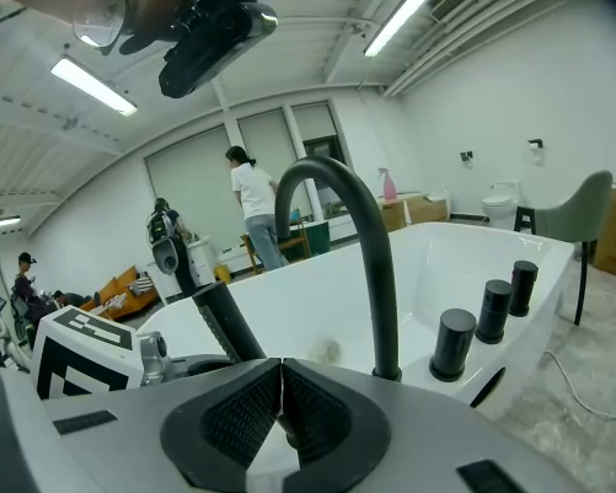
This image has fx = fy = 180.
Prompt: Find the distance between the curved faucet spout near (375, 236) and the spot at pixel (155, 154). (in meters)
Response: 3.740 m

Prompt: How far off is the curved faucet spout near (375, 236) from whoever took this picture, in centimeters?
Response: 14.6 cm

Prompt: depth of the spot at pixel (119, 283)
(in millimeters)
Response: 2186 mm

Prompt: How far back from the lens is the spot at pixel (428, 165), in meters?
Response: 3.074 m

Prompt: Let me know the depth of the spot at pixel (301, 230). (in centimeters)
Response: 218.9 cm

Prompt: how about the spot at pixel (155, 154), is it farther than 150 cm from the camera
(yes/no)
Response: yes

